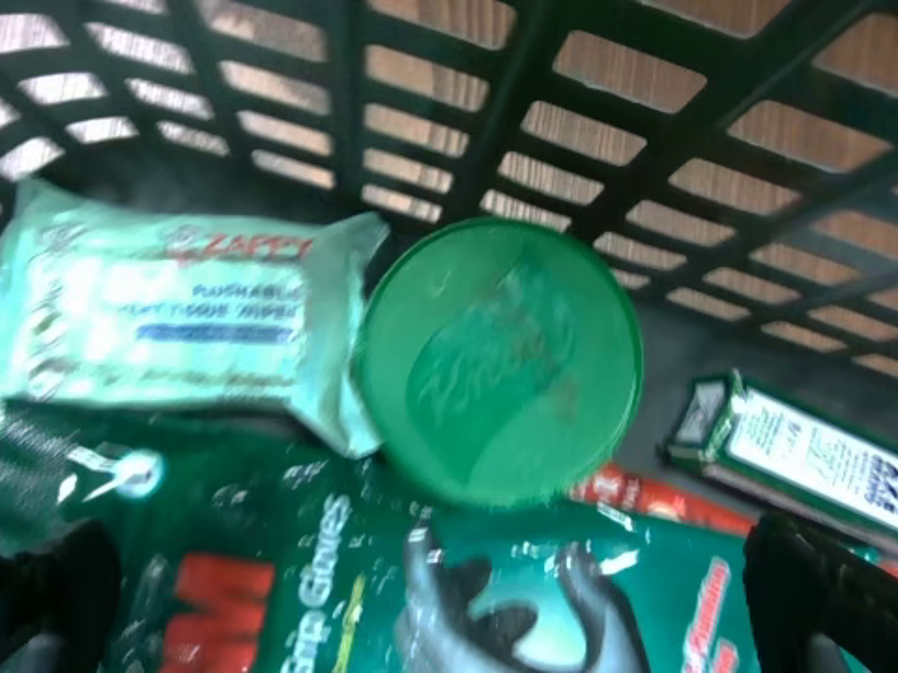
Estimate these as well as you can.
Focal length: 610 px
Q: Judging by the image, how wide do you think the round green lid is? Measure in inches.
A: 2.5
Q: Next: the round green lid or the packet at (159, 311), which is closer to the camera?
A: round green lid
